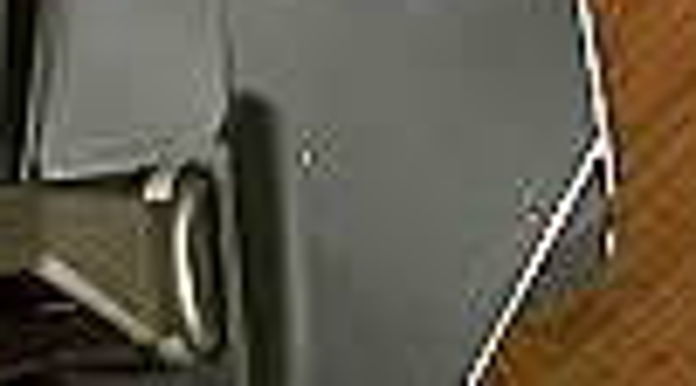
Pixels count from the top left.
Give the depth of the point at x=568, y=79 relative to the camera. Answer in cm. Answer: The point at x=568, y=79 sits about 40.8 centimetres away.
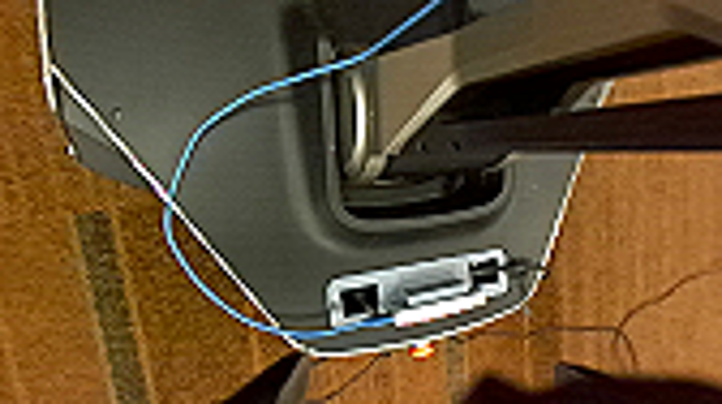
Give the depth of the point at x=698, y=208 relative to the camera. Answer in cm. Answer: The point at x=698, y=208 sits about 110.3 centimetres away.
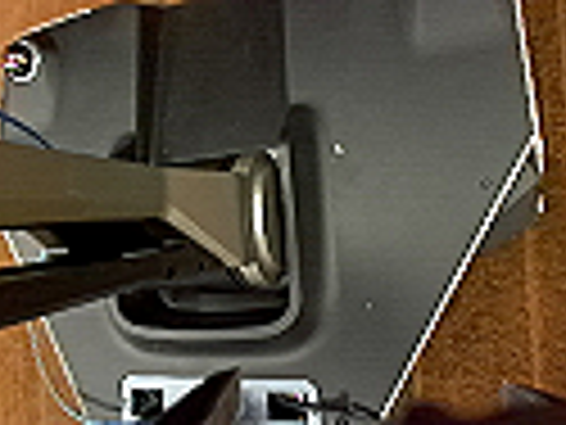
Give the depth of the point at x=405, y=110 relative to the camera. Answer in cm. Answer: The point at x=405, y=110 sits about 38.0 centimetres away.
